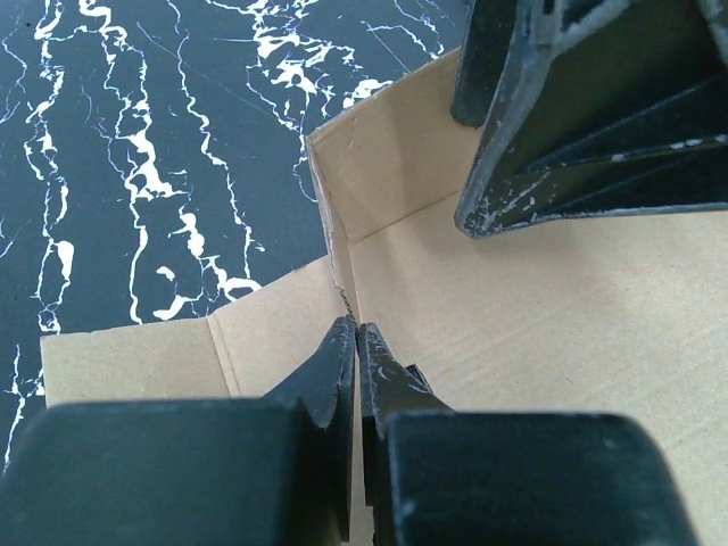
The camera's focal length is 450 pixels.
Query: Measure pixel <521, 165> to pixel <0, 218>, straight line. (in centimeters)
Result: About 28.6 centimeters
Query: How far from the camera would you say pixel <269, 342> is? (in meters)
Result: About 0.180 meters
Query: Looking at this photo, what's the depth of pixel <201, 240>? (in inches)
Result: About 8.4 inches
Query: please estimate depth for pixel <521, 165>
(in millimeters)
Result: About 109 millimeters
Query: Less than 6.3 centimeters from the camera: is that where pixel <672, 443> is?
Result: Nope
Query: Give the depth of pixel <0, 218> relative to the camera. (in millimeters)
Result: About 252 millimeters
